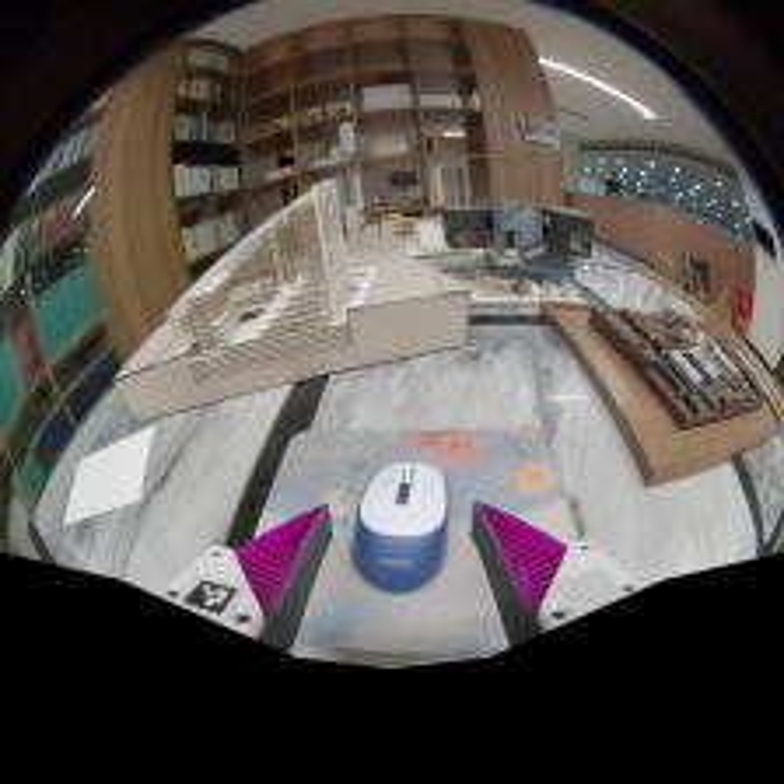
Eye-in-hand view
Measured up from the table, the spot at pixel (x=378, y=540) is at 3.9 centimetres.
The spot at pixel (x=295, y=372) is 1.7 centimetres above the table.
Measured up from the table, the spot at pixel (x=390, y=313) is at 7.0 centimetres.
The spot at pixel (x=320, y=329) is 6.8 centimetres above the table.
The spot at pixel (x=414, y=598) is 0.0 centimetres above the table.
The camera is 21.7 centimetres above the table.
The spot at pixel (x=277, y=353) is 4.9 centimetres above the table.
